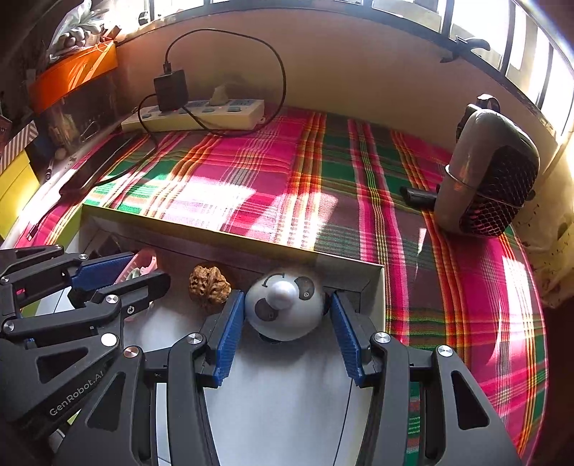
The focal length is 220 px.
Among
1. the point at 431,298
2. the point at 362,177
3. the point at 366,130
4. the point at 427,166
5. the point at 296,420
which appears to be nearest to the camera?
the point at 296,420

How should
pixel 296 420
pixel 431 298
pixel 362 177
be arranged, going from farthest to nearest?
1. pixel 362 177
2. pixel 431 298
3. pixel 296 420

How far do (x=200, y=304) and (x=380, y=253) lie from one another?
0.14 metres

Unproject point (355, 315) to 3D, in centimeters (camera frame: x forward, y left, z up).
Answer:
(9.3, -3.2, -3.4)

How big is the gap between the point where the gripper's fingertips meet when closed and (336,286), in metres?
0.03

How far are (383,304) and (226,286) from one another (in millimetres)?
84

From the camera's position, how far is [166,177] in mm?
206

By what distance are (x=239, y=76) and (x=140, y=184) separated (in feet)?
0.91

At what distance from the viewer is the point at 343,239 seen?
0.558 feet

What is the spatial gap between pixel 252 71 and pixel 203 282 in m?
0.38

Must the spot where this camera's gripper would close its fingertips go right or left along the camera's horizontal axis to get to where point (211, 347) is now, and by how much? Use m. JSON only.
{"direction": "left", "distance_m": 0.029}

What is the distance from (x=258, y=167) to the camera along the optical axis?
0.22 m

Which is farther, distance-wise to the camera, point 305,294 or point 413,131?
point 413,131

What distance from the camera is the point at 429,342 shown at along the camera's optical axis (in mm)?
119

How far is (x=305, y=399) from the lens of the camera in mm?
99

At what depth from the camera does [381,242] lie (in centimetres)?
17.2

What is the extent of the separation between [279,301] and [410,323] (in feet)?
0.32

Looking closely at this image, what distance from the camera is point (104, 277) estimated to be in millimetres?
106

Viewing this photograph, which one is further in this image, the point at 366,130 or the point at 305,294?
the point at 366,130

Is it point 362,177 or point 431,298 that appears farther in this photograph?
point 362,177

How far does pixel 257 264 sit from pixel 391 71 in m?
0.37

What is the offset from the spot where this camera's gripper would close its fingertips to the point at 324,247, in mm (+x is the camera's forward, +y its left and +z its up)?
(35, -28, 31)

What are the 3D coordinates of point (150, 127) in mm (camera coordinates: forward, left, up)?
(277, 221, 185)

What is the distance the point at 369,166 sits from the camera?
0.24m

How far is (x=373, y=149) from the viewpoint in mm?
271

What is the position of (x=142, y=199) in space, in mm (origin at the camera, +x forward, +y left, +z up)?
(184, 142, 41)

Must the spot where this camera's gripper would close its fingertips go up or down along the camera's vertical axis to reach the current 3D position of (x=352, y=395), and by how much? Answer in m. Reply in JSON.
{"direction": "down", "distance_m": 0.050}
